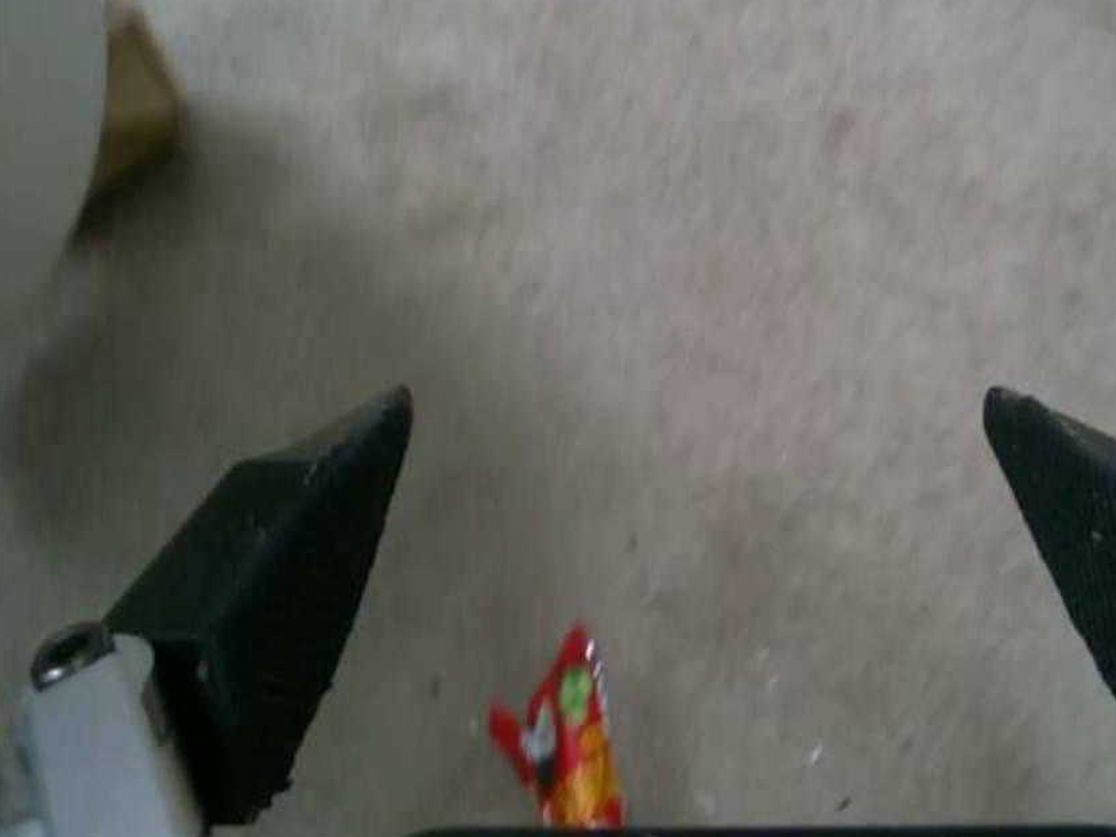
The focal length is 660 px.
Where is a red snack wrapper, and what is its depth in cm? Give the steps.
Location: (557, 750)
Edge pixels: (493, 741), (607, 724)
Size in pixels = √((607 − 493)² + (741 − 724)²) = 115 px
Real size ≈ 3.9 cm
Depth = focal length × real size ÷ size in pixels = 660 × 3.9 ÷ 115 = 22.4 cm
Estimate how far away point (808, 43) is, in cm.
36.0
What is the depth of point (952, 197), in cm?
31.2
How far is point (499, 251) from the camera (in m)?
0.308
